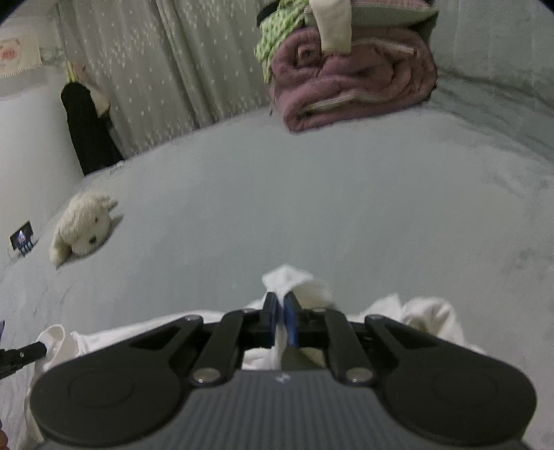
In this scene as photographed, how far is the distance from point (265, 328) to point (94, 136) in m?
2.838

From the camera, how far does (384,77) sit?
610mm

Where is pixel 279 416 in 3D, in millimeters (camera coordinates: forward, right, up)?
(42, 0, -36)

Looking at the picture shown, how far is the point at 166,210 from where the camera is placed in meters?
0.509

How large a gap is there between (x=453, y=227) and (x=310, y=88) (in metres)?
0.575

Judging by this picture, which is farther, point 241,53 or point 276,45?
point 241,53

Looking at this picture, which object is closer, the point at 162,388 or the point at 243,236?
the point at 162,388

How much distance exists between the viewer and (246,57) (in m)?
1.834

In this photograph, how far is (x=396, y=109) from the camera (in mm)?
641

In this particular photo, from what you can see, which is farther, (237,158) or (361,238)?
(237,158)

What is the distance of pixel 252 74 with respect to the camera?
1937mm

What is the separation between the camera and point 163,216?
0.489m

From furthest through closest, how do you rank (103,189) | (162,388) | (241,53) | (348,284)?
1. (241,53)
2. (103,189)
3. (348,284)
4. (162,388)

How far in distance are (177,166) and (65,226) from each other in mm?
431

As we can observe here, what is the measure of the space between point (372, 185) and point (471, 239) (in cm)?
17.4

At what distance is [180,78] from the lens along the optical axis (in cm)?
186.6

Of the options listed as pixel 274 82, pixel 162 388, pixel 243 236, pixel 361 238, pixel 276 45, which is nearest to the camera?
pixel 162 388

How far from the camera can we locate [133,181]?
0.831 metres

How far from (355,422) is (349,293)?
199mm

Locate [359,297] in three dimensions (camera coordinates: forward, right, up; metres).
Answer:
(0.224, 0.073, -0.054)

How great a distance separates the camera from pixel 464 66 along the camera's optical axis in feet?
1.401

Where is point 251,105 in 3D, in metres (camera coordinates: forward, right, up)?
(2.101, -0.265, 1.214)

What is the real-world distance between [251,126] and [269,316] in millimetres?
968
